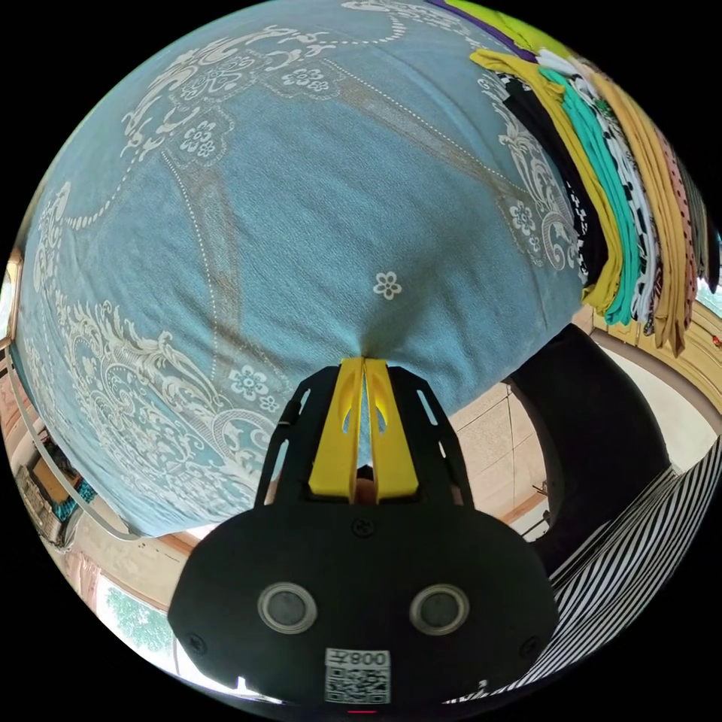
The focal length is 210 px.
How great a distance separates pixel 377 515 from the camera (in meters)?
0.050

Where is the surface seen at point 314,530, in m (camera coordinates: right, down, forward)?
(-0.014, 0.044, 0.045)

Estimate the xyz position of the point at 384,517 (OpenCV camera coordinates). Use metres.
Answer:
(0.005, 0.041, 0.049)

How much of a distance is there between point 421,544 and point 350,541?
0.019 m

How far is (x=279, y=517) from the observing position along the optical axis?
48 mm

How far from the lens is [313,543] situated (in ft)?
0.139

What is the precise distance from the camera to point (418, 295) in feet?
0.385

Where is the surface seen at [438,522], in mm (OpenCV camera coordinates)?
(20, 43, 47)

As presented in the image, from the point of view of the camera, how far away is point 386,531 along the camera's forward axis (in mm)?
46

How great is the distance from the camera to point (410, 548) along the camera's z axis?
42mm

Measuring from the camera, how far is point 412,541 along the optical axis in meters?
0.043

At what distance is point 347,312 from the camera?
12.0 centimetres

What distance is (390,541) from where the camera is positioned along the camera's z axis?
44 mm
